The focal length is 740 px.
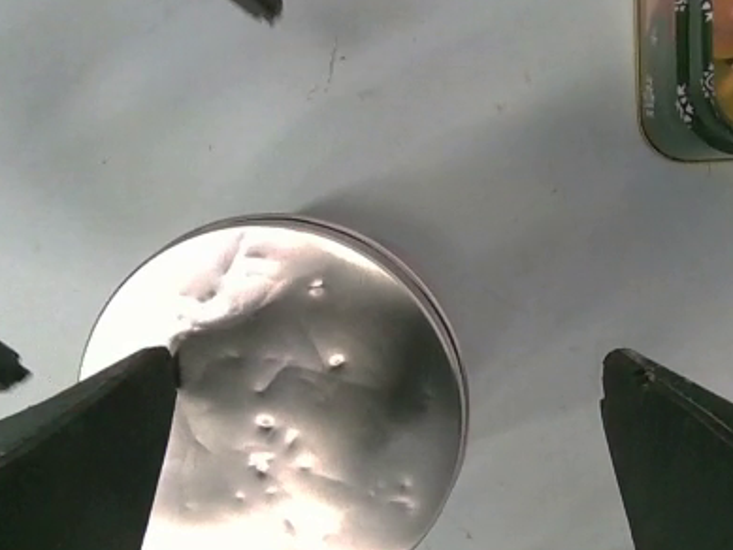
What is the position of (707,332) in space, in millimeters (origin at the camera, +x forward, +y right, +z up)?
(202, 96, -16)

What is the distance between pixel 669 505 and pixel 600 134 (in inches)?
4.66

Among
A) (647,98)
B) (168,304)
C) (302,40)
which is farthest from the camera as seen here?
(302,40)

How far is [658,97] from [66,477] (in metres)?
0.153

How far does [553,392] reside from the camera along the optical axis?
21.0cm

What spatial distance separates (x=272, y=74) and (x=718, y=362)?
15.0 centimetres

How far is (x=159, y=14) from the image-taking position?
0.214 meters

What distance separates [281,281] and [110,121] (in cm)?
10.2

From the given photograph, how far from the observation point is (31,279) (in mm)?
227

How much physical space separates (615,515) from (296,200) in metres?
0.130

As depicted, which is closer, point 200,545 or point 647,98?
point 200,545

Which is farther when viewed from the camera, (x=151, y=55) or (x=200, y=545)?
(x=151, y=55)

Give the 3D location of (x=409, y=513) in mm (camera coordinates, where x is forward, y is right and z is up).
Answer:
(150, 9, -49)

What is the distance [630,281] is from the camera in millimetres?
204

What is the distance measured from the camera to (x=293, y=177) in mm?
213

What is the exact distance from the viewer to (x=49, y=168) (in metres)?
0.223

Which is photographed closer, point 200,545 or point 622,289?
point 200,545

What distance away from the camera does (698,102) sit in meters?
0.153

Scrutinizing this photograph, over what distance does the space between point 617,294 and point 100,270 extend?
0.151 meters

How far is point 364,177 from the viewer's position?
0.211m

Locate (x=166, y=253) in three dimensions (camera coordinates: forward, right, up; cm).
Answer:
(15.2, -4.1, 0.4)

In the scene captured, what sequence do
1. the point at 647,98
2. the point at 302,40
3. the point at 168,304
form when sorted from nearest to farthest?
1. the point at 168,304
2. the point at 647,98
3. the point at 302,40

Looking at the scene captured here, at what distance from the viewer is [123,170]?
0.220 m
